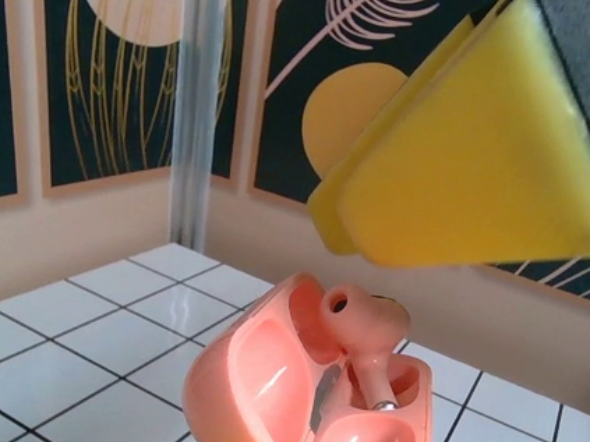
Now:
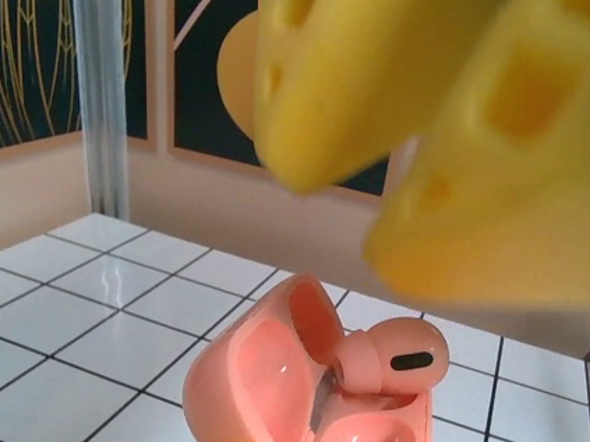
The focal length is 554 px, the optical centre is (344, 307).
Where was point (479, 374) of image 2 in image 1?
[535, 440]
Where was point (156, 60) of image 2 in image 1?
[247, 107]
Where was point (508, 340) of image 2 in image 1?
[568, 408]
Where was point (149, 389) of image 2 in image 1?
hidden
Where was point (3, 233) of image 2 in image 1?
[90, 255]
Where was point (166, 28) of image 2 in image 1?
[260, 78]
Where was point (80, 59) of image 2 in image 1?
[178, 102]
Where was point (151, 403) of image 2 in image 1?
hidden
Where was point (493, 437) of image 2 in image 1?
out of view
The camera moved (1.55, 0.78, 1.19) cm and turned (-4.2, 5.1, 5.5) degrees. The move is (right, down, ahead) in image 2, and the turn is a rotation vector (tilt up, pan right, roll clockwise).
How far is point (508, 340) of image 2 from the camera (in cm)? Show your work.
Match in image 1: (568, 408)
Lens distortion: small
Corrected for the turn = (568, 408) rotated by (4.2, -5.1, -5.5) degrees = (517, 345)
Disparity in x = 517 - 508 = 9 px, too small to triangulate
Depth ≈ 66.8 cm
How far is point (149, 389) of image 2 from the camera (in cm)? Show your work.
Match in image 1: hidden, so can't triangulate
Depth ≈ 49.2 cm
